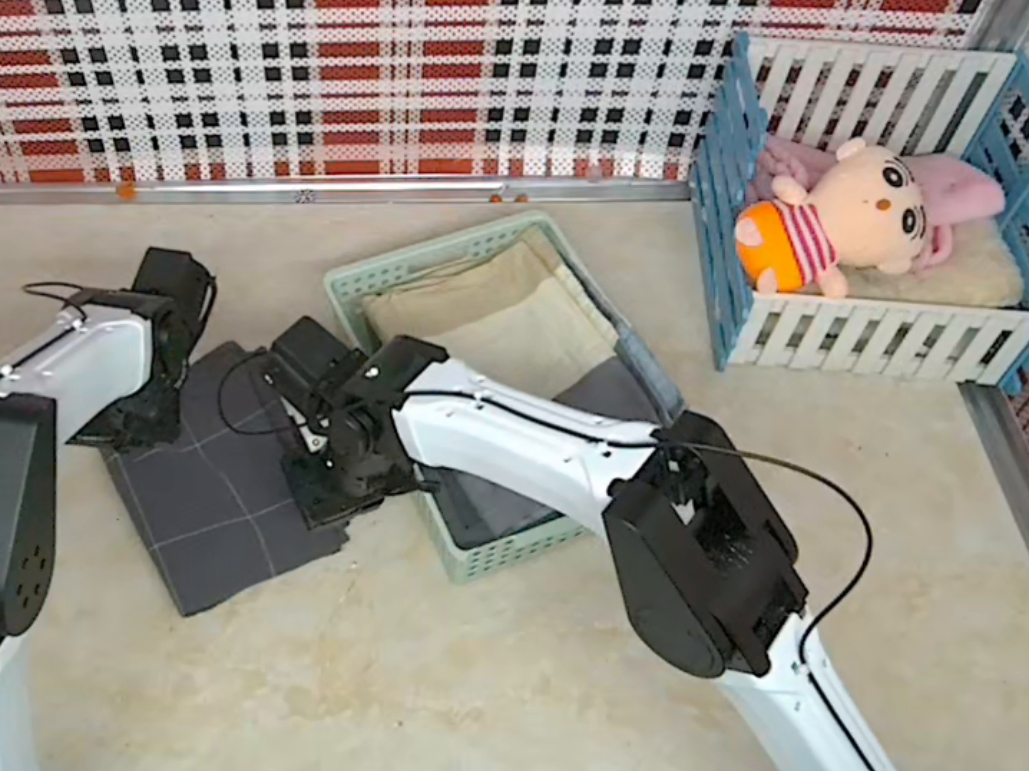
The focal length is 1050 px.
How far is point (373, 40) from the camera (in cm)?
114.2
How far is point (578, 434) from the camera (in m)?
0.627
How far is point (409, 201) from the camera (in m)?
1.261
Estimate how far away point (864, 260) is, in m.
1.002
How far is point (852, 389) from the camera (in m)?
1.064
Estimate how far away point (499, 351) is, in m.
1.024
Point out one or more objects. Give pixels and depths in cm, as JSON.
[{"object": "pink plush doll", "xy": [829, 212], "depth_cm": 98.6}, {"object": "blue white toy crib", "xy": [993, 103], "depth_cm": 111.4}, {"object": "cream fluffy crib mattress", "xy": [979, 265], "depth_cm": 104.9}]
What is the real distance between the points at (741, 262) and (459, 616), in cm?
43.1
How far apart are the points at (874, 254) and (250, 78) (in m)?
0.674
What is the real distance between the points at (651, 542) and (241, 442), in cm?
51.8
